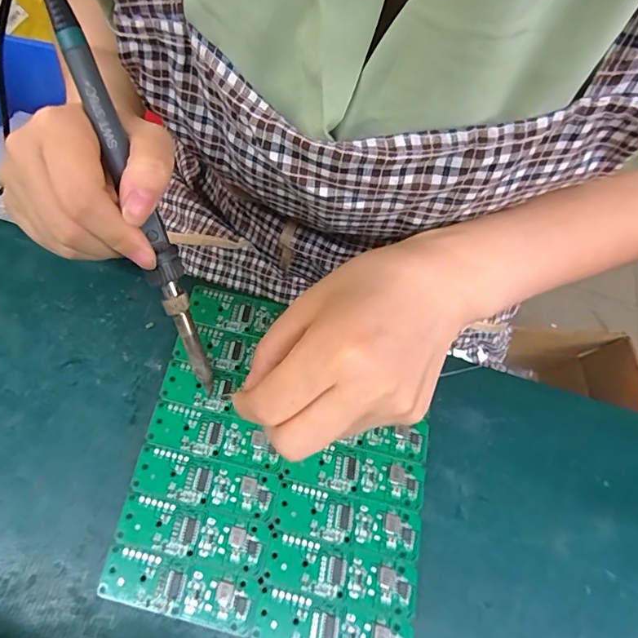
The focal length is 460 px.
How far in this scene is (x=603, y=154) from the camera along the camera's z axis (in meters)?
0.218

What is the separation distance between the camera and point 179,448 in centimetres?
22.9

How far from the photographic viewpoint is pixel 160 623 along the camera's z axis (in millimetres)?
217

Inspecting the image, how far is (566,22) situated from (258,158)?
5.11 inches

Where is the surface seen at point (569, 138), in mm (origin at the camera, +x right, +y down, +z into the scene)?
(101, -77, 201)

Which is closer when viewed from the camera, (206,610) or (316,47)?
(316,47)

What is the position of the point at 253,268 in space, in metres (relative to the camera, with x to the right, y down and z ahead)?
(-0.054, -0.042, 0.355)

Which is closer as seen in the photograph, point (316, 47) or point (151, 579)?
point (316, 47)

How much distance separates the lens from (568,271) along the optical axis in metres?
0.260

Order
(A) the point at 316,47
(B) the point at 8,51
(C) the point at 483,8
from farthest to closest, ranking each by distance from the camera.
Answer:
(B) the point at 8,51 → (A) the point at 316,47 → (C) the point at 483,8

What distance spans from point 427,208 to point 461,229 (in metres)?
0.023

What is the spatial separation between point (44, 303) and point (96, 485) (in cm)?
10.4

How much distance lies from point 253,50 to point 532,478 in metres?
0.253

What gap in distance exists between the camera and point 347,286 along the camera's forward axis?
0.209 m

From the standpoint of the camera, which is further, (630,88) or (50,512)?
(50,512)

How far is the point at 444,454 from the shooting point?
0.873 ft

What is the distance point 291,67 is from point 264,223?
0.161 metres

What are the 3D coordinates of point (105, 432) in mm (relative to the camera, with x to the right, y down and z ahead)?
(-112, 57, 235)

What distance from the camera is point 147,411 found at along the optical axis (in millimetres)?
243

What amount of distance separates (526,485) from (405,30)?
227mm

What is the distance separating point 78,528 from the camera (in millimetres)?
219

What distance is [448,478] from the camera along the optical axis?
262 mm

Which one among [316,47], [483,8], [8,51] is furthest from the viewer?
[8,51]
